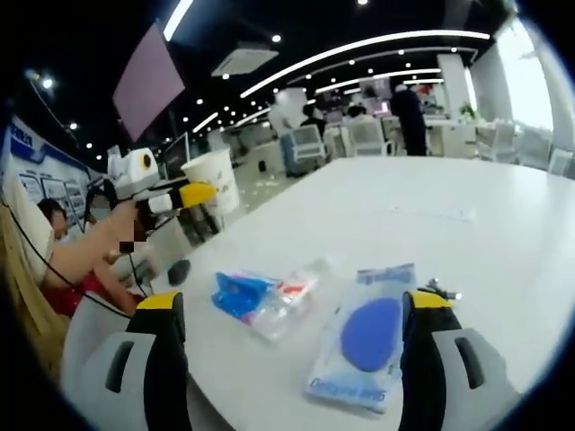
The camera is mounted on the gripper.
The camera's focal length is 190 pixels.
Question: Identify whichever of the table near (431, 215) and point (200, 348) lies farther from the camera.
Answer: the table near (431, 215)

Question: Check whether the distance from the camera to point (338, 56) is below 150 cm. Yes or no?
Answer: no

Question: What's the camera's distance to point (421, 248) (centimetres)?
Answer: 31.5 cm

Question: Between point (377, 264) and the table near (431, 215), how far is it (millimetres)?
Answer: 220 mm

